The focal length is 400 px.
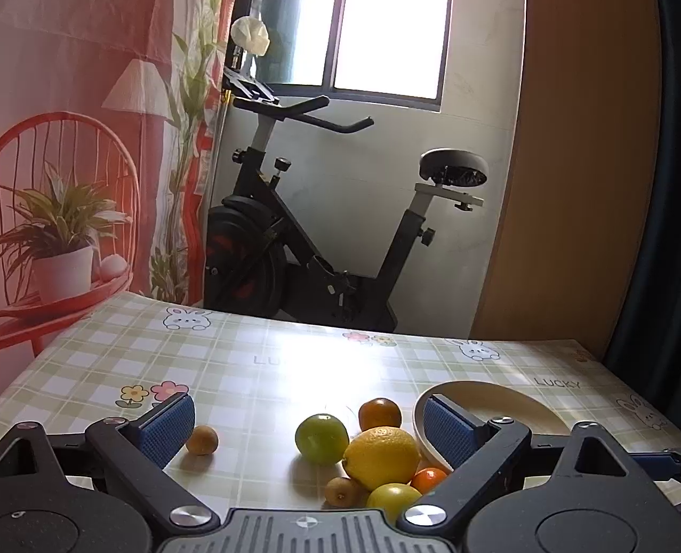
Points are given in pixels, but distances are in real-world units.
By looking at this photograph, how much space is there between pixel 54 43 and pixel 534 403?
876 mm

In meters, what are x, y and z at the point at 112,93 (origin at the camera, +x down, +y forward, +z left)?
(-0.358, 0.611, 0.421)

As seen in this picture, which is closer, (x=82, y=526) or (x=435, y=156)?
(x=82, y=526)

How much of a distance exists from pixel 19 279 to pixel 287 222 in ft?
2.90

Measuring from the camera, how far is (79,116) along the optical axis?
0.55m

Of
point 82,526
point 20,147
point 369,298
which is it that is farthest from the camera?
point 369,298

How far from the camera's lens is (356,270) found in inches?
61.31

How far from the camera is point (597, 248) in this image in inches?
26.69

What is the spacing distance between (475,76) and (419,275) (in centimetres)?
78.0

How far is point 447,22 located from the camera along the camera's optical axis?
1286 mm

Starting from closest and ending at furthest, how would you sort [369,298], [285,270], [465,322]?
[369,298]
[285,270]
[465,322]

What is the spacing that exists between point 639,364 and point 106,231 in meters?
1.08

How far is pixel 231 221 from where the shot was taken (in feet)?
4.36

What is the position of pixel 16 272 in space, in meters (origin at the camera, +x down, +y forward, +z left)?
(-0.017, 0.478, 0.507)

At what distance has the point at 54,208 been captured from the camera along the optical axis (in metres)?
0.54

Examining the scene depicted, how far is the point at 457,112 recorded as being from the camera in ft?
4.18

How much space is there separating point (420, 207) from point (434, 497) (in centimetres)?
110.3

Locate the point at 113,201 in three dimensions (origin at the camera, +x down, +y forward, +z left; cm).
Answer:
(-15.3, 68.1, 43.8)

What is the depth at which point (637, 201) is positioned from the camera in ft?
2.04

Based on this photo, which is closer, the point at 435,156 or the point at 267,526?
the point at 267,526

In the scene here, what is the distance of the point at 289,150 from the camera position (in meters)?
1.52

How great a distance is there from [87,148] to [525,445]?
0.75 meters
